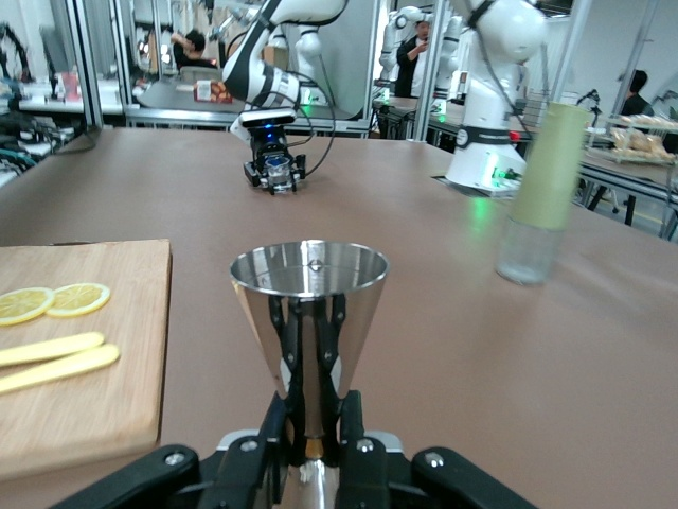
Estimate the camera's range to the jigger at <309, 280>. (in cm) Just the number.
12.3
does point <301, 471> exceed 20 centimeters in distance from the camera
No
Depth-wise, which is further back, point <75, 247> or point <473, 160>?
point <473, 160>
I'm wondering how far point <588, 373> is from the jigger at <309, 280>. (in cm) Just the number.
39.3
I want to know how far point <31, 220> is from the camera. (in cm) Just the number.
61.9
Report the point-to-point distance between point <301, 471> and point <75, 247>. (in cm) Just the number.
50.5
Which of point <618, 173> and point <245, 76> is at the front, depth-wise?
point <245, 76>
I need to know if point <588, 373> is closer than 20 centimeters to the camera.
No
